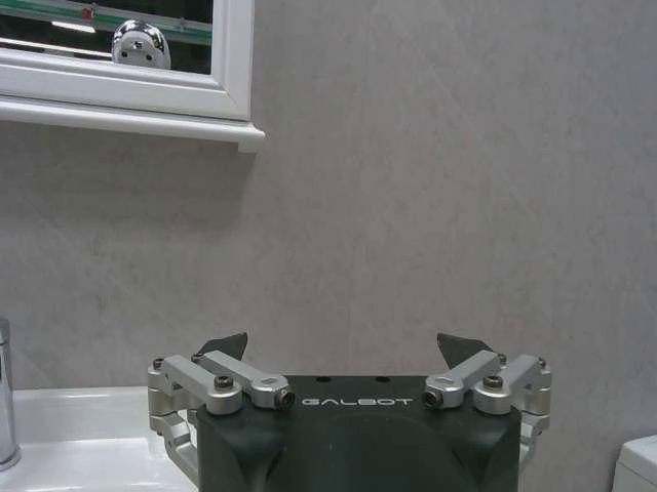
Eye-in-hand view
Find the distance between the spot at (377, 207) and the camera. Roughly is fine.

Approx. 64 centimeters.

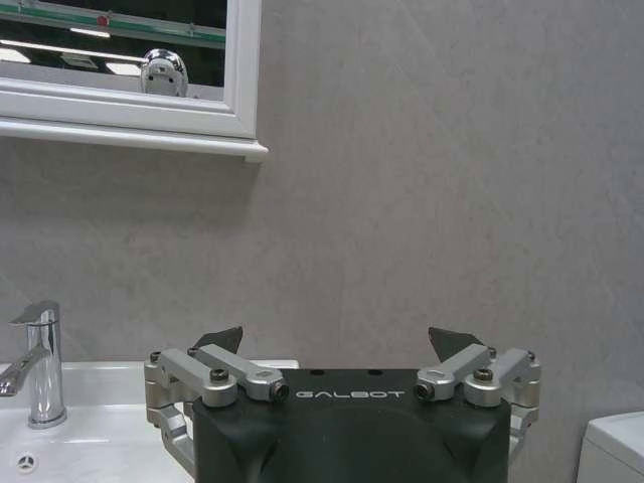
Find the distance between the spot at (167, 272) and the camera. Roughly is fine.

Approx. 67 centimeters.

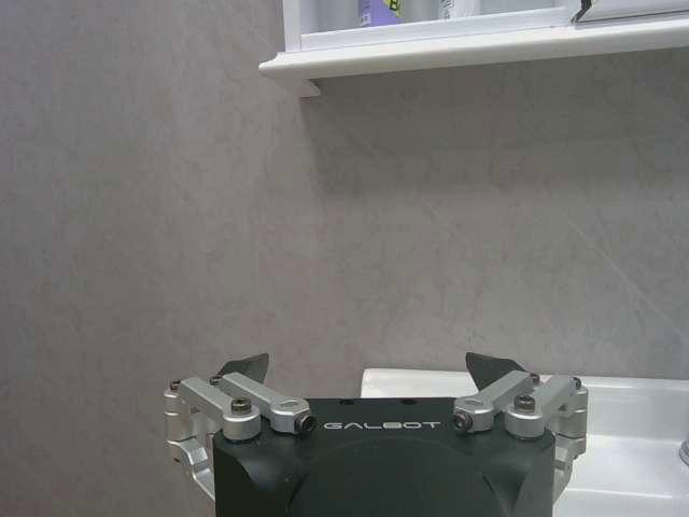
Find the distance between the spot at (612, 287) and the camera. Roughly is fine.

Approx. 50 centimeters.

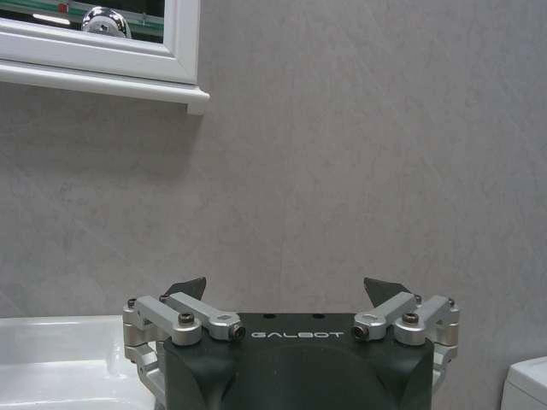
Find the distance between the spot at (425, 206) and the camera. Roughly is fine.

Approx. 70 centimeters.

